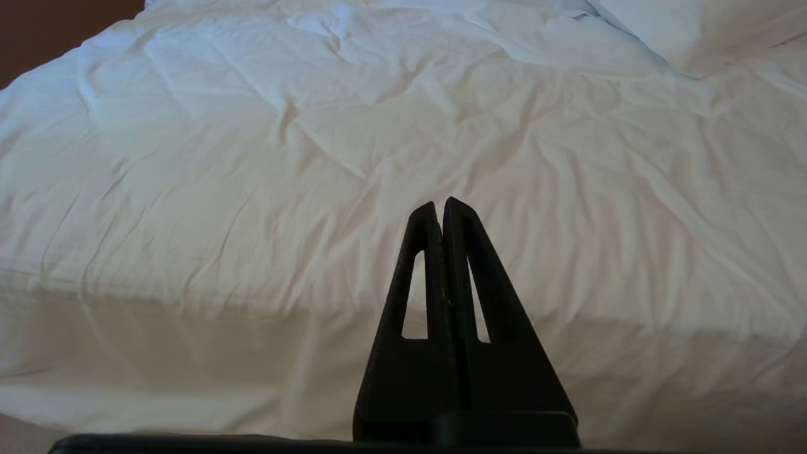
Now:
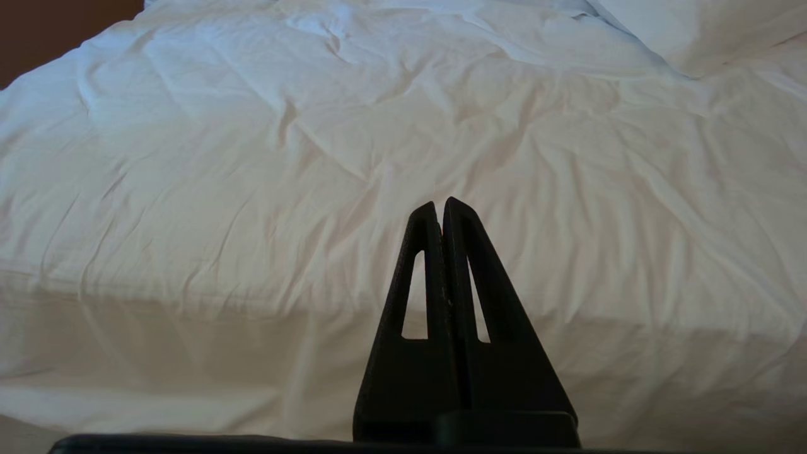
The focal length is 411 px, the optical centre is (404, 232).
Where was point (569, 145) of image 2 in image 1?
[570, 145]
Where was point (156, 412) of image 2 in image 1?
[156, 411]
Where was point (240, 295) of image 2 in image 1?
[241, 294]
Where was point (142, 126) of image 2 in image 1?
[143, 125]
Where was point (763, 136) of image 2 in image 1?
[765, 136]
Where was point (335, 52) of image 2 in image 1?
[336, 51]
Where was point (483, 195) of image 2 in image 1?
[484, 195]
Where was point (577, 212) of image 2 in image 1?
[578, 212]
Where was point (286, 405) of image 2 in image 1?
[286, 405]
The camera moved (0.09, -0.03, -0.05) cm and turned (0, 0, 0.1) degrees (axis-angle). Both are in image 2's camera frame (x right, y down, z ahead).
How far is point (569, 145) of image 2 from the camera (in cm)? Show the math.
In image 1: (570, 145)
Lens distortion: small
Without the rotation = (570, 145) rotated by (0, 0, -0.1) degrees = (570, 145)
Parallax in x = 570 - 569 = 1 px, too small to triangulate
Estimated depth ≈ 47.2 cm
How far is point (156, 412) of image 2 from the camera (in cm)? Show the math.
In image 1: (156, 411)
Lens distortion: small
Without the rotation = (156, 411) rotated by (0, 0, -0.1) degrees = (156, 411)
Parallax in y = 411 - 412 = -1 px, too small to triangulate
Estimated depth ≈ 51.2 cm
